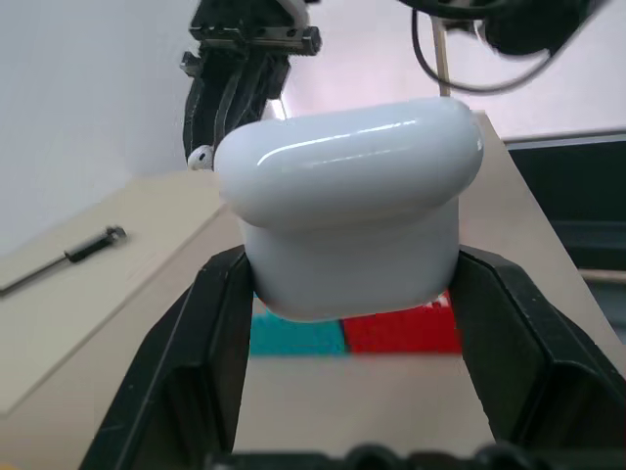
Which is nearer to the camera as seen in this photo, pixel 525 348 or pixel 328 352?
pixel 525 348

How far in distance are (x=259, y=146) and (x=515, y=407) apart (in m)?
0.064

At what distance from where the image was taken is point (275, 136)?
7.0 cm

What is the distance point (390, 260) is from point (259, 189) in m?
0.035

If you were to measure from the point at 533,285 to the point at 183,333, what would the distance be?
62mm

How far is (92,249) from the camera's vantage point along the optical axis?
51.5 centimetres

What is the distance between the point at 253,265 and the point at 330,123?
36mm

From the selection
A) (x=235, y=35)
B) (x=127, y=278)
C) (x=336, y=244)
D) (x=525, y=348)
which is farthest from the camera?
(x=127, y=278)

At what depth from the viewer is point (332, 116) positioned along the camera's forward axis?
0.073m

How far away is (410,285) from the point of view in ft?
0.291

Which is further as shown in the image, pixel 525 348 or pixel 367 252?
pixel 367 252

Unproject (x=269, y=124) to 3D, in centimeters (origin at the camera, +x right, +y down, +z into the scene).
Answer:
(-0.8, -2.1, 7.3)

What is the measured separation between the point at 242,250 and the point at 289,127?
0.033m

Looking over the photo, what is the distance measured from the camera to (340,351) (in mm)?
236

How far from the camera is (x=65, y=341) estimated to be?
33.7 centimetres

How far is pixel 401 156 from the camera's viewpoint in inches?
2.72

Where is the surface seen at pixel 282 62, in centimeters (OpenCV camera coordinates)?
(-1.8, -9.8, 21.4)

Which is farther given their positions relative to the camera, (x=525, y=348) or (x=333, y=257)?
(x=333, y=257)

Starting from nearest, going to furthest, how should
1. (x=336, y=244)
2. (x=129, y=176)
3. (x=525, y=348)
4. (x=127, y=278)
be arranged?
(x=525, y=348), (x=336, y=244), (x=127, y=278), (x=129, y=176)

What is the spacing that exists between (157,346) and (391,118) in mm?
56

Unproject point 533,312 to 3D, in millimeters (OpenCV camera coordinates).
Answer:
(37, 13, 65)

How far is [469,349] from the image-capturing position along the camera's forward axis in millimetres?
82

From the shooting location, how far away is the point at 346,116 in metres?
0.073
